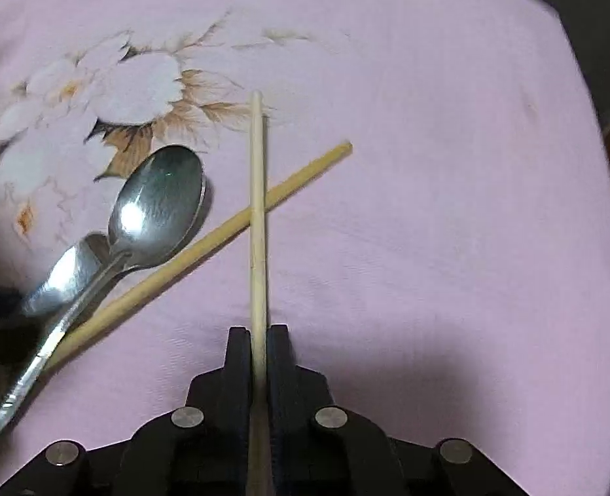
Distance from camera to the spot at (x=161, y=160): does it exceed 20 centimetres? Answer yes or no. no
Distance from camera to the spot at (x=327, y=398): does it exceed 5.3 centimetres? Answer yes or no. yes
Distance from camera to the spot at (x=455, y=388): does it exceed 19 centimetres? Answer yes or no. no
Distance from camera to the spot at (x=167, y=65): does it exceed 10 centimetres? Answer yes or no. yes
Distance from camera to the spot at (x=453, y=391): does it exceed 25 centimetres? Answer yes or no. no
Distance from camera to the spot at (x=258, y=219): does it exceed 8 centimetres? Answer yes or no. yes
Give me the range from the camera to the spot at (x=370, y=455). Use a full sentence. From where the picture was taken, the spot at (x=370, y=455) is about 7.0 centimetres away.
